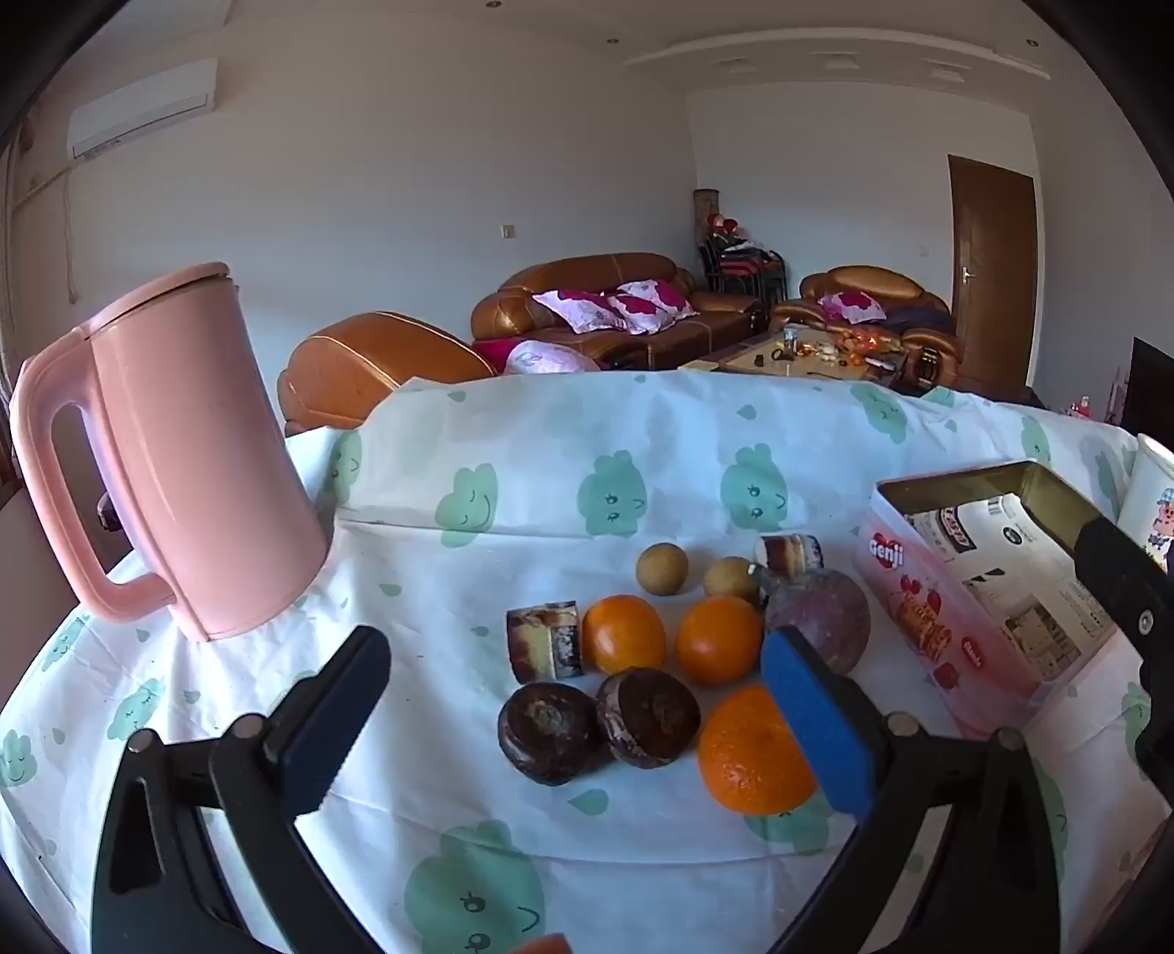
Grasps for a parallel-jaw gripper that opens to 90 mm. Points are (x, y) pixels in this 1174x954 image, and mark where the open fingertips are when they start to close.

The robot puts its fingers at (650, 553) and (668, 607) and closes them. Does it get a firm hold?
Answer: Yes

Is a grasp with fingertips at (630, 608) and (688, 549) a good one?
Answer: Yes

